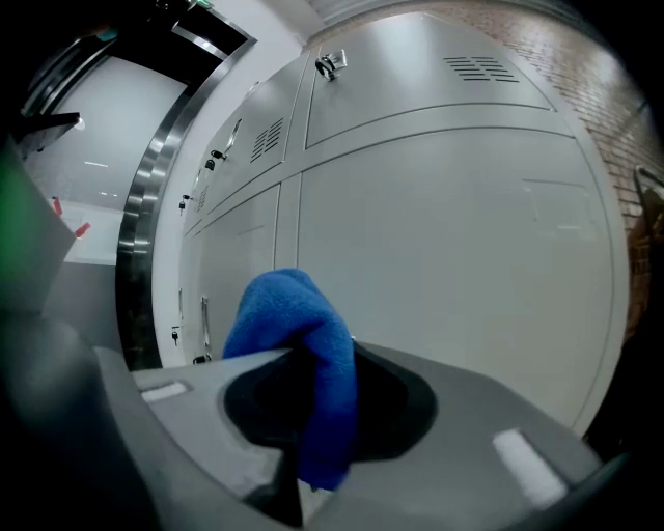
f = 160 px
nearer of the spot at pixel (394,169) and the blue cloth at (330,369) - The blue cloth at (330,369)
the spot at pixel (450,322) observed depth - 78 millimeters
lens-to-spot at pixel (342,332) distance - 86 millimeters
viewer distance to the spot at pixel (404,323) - 92 millimeters
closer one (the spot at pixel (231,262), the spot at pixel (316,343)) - The spot at pixel (316,343)
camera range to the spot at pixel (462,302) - 76 millimeters
